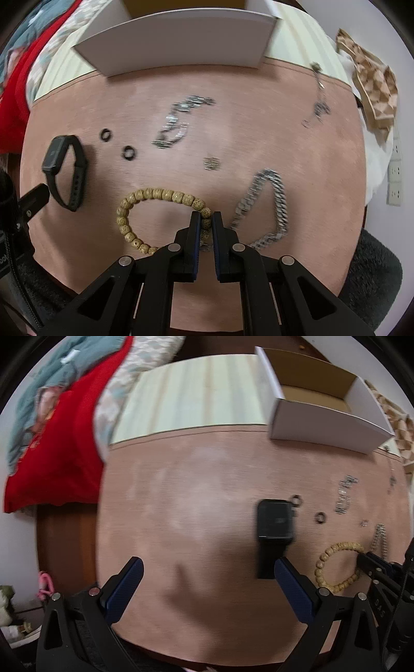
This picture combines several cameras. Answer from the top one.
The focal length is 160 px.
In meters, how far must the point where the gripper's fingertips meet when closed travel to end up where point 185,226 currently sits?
0.019

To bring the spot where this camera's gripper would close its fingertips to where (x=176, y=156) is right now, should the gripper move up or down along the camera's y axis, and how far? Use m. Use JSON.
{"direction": "up", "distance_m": 0.052}

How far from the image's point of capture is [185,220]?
0.127 metres

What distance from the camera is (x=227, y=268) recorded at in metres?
0.064

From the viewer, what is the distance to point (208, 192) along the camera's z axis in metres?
0.128

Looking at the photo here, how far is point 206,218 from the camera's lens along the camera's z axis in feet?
0.401

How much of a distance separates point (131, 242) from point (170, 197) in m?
0.057

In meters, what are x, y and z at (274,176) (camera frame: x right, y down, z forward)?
(0.058, 0.000, 0.127)

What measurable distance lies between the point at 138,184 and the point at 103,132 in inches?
2.75

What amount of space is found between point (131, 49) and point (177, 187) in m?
0.144

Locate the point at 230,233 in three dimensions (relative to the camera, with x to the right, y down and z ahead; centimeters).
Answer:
(1.5, 3.6, 9.3)

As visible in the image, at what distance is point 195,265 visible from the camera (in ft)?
0.222

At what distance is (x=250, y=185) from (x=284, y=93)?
9.8 cm

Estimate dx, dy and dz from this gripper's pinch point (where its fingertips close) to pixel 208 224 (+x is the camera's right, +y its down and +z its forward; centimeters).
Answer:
(0.1, 0.2, -0.9)

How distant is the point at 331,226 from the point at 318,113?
12.0 cm

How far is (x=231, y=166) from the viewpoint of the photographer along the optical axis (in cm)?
12.8

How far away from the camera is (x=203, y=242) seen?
12.6 centimetres

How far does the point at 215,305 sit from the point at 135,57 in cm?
27.1

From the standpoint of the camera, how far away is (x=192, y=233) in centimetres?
8.8

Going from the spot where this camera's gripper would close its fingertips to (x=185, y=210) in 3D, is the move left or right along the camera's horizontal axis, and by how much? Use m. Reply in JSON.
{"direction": "left", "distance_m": 0.018}

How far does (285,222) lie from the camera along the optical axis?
0.125m

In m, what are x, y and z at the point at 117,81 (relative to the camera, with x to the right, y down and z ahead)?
(-0.099, -0.106, 0.136)
